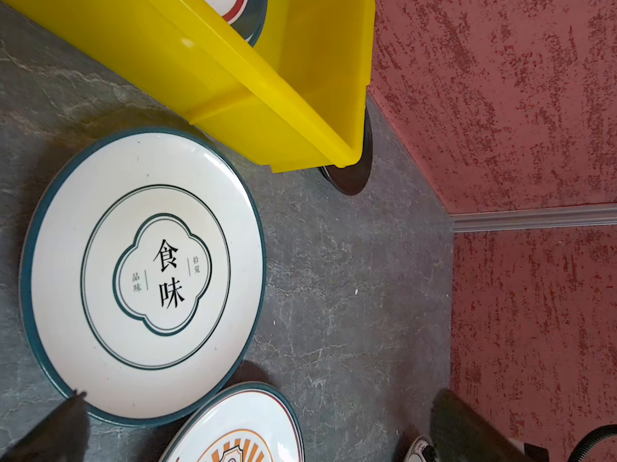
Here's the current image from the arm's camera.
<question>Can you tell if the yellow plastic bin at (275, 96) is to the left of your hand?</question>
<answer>no</answer>
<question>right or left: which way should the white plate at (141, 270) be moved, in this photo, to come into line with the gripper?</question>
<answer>right</answer>
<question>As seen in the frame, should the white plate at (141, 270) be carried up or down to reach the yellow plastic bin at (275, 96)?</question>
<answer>up</answer>
